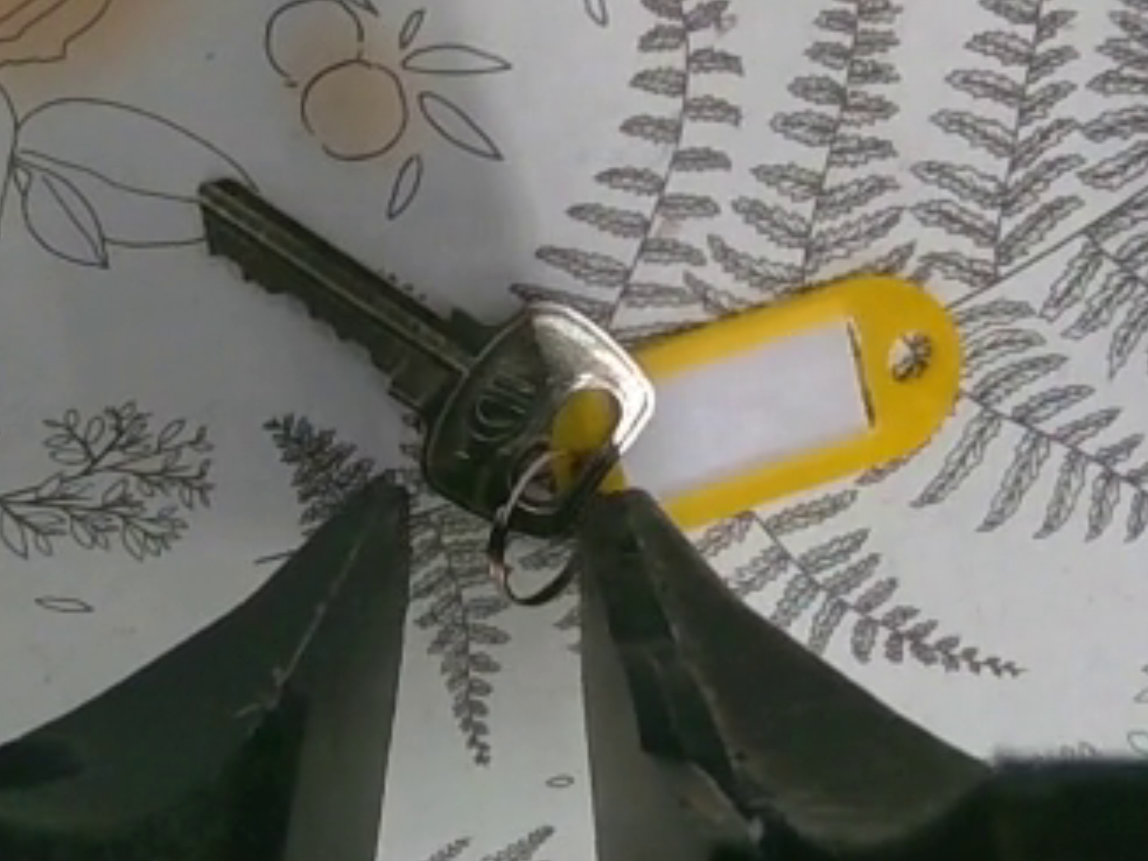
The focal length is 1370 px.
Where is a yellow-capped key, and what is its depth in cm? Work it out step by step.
Position in the image: (785, 397)
Opposite edges: (634, 446), (958, 343)
Span in pixels = sqrt((958 - 634)**2 + (446 - 343)**2) = 340 px
Physical span ~ 4.0 cm
Distance = focal length * physical span / span in pixels = 1370 * 4.0 / 340 = 16.1 cm
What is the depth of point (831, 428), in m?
0.16
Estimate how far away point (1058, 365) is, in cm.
16.1
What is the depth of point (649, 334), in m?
0.15
